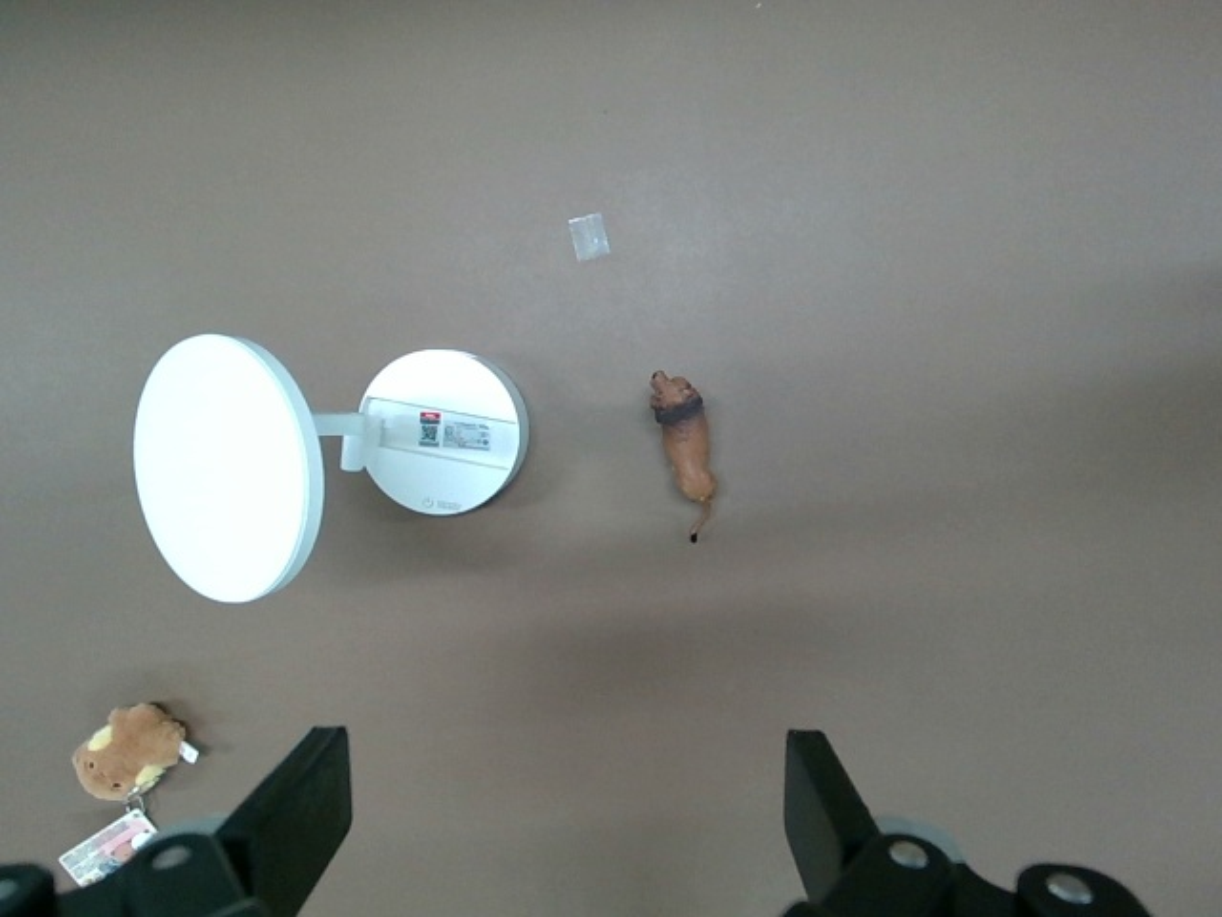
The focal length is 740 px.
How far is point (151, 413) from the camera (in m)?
0.336
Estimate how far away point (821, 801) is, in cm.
12.2
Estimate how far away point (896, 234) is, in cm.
51.6
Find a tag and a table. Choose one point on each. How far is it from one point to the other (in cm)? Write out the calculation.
Tag: at (109, 847), depth ≈ 60.9 cm
Table: at (564, 814), depth ≈ 59.2 cm
Gap across the image ≈ 38.0 cm
Depth gap = 60.9 - 59.2 = 1.7 cm
Distance = √(gap across the image² + depth gap²) = √(38.0² + 1.7²) = 38.0 cm
